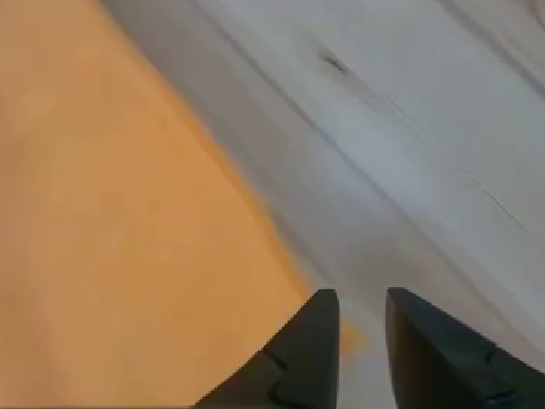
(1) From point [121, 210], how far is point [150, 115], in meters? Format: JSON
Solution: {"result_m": 0.039}
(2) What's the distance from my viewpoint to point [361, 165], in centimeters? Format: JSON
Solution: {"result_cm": 19.0}
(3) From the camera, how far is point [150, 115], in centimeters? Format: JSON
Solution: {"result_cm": 19.3}
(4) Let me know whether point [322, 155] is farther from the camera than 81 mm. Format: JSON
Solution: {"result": true}
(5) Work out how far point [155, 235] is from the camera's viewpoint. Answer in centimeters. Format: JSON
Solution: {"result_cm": 18.2}
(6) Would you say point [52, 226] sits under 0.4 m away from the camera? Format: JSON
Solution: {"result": true}
